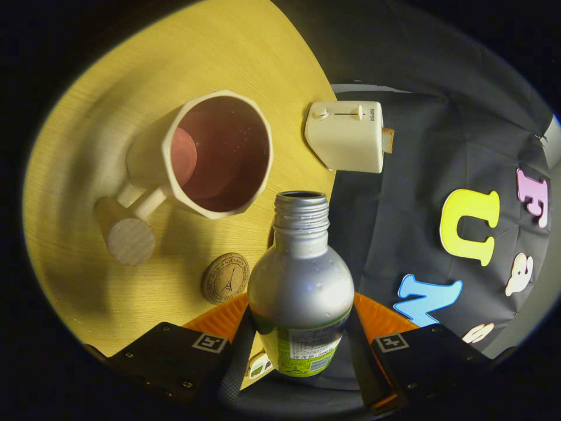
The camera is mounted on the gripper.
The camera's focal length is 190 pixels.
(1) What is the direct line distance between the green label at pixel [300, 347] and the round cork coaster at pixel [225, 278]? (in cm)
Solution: ~19.1 centimeters
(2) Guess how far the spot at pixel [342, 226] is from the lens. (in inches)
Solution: ~26.5 inches
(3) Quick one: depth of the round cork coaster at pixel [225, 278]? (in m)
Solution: ~0.255 meters
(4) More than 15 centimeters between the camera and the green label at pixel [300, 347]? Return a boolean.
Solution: false
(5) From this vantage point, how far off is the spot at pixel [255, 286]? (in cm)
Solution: ~9.7 centimeters
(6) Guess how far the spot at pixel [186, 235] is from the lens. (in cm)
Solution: ~20.2 centimeters
